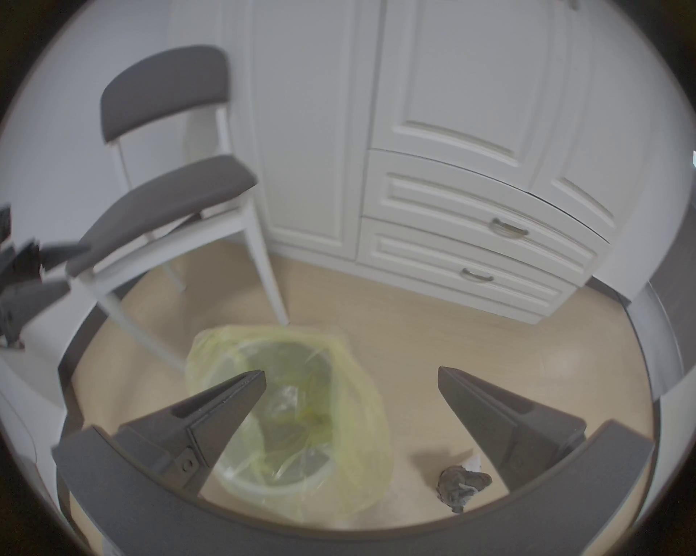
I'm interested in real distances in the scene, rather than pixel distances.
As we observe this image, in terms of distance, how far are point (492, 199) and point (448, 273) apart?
26.3 cm

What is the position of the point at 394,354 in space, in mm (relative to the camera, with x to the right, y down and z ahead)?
(134, 220, 514)

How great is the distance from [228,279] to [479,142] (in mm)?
900

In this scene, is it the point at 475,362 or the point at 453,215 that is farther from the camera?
the point at 475,362

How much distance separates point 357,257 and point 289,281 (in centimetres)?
27.1

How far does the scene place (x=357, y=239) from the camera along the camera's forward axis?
1.940 ft

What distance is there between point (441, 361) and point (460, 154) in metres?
0.548

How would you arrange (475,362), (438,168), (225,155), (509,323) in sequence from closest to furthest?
(438,168), (225,155), (475,362), (509,323)

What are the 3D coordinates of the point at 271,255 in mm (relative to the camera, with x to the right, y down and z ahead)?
(-336, -100, 787)

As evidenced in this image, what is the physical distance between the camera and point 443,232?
0.472 meters

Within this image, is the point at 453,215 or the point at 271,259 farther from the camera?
the point at 271,259

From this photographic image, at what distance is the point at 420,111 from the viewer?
29.7 cm

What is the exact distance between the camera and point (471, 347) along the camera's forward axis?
20.79 inches

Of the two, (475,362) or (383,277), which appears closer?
(475,362)

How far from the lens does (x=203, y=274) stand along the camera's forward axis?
68.7cm

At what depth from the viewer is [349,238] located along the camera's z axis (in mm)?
599

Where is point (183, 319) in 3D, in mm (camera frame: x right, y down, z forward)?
(-593, 146, 534)

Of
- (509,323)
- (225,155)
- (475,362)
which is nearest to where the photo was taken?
(225,155)

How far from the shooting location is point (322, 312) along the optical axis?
1.987ft

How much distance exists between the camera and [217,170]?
28.5 centimetres

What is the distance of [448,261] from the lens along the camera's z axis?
1.743 feet

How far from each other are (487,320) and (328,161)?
755 millimetres

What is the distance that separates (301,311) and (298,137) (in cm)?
51.3
